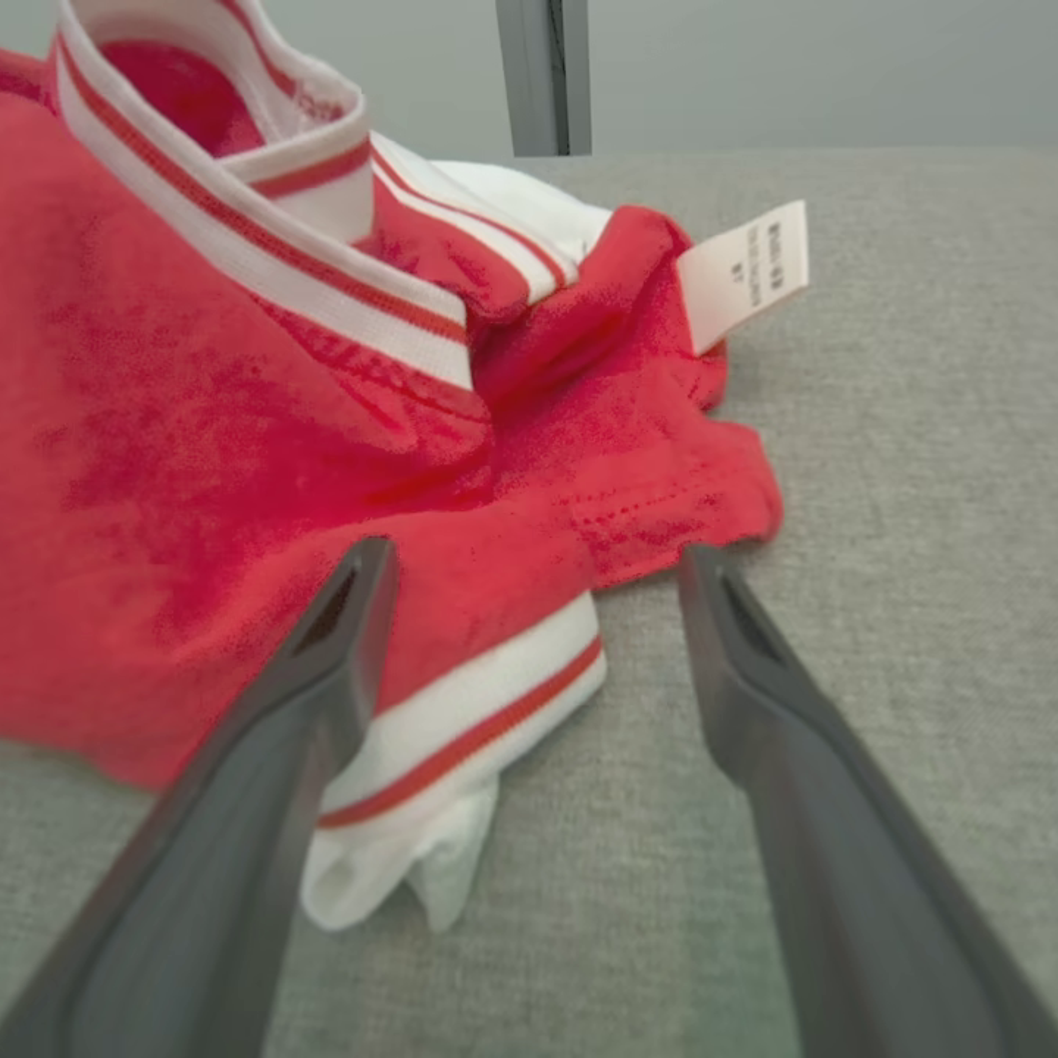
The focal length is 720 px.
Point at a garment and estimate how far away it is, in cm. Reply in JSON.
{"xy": [83, 335], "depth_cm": 9.7}
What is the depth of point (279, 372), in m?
0.108
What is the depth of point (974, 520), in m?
0.141
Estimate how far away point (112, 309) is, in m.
0.099
